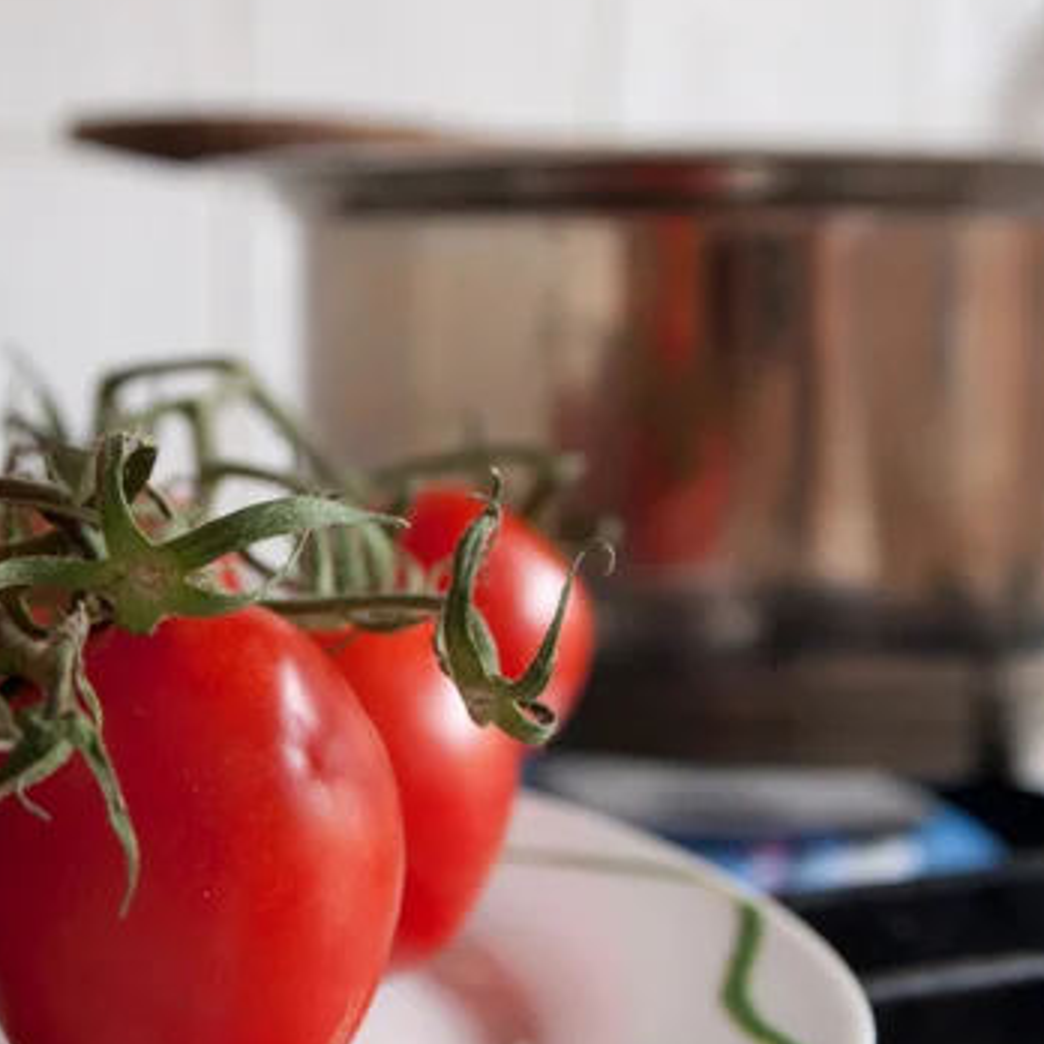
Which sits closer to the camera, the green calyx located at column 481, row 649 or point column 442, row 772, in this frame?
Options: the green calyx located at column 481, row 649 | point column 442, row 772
the green calyx located at column 481, row 649

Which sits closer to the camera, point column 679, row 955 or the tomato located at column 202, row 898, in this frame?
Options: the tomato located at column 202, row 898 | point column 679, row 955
the tomato located at column 202, row 898

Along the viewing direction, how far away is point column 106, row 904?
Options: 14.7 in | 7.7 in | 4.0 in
14.7 in

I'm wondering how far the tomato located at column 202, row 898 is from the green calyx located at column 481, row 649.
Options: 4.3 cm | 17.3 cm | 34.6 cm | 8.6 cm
4.3 cm

